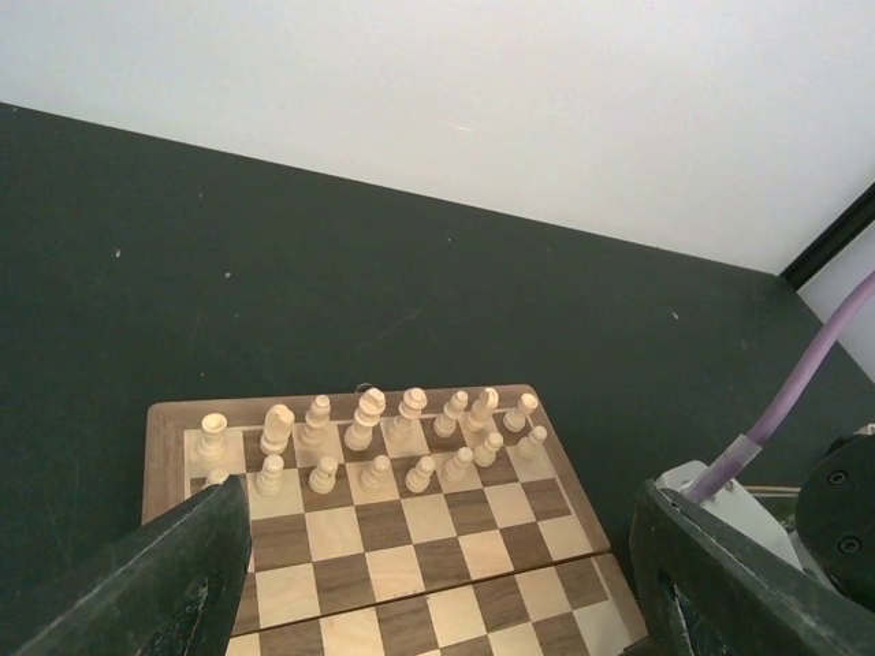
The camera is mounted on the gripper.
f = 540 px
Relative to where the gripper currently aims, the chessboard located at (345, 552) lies 5.7 cm to the left and 17.7 cm down.
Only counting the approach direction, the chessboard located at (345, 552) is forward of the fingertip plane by 15.0 cm.
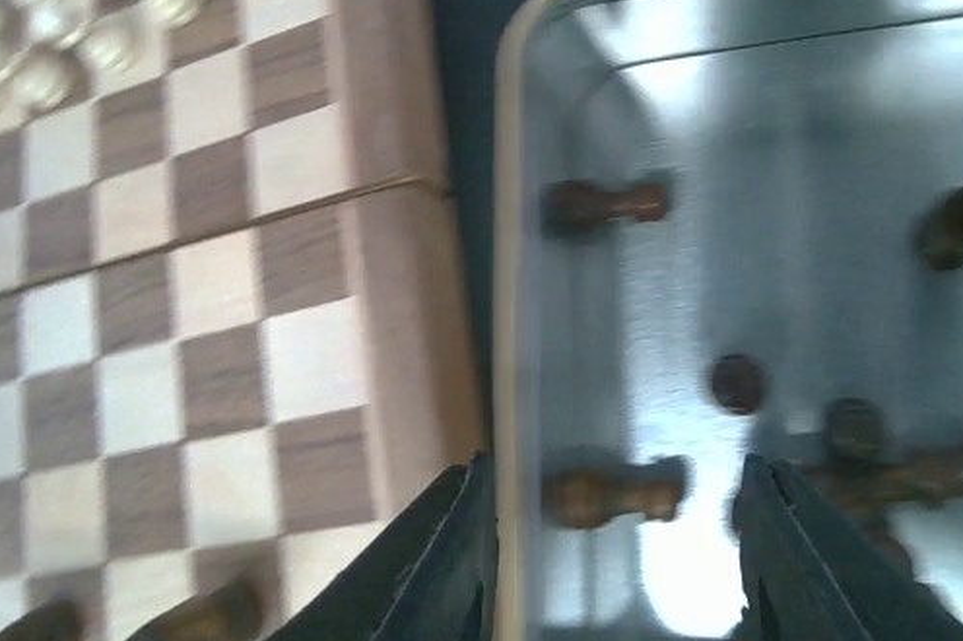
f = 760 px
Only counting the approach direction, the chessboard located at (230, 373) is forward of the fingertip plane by 10.6 cm.
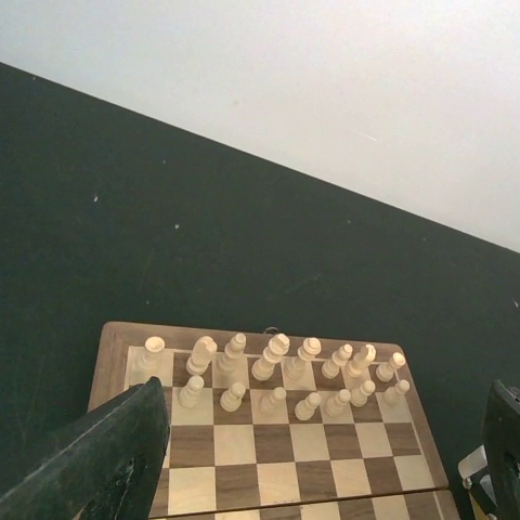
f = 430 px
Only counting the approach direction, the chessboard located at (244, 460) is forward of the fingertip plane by 14.2 cm.
